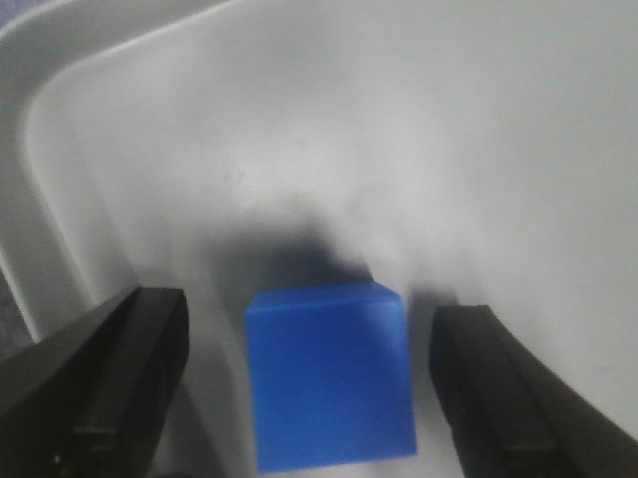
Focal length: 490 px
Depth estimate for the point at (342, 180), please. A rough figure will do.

6 in

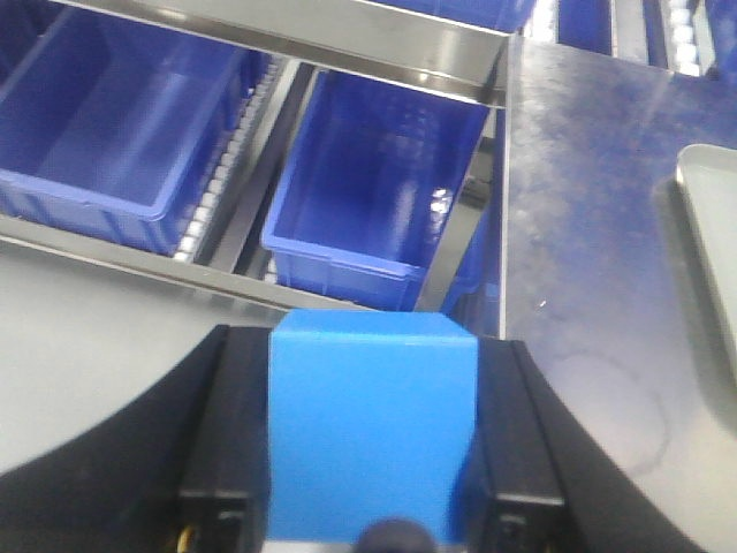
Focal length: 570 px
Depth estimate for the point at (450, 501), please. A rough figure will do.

4 in

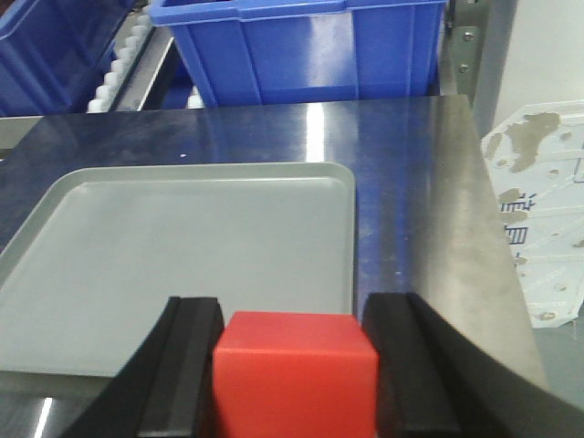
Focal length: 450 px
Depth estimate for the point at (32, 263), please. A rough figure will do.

18 in

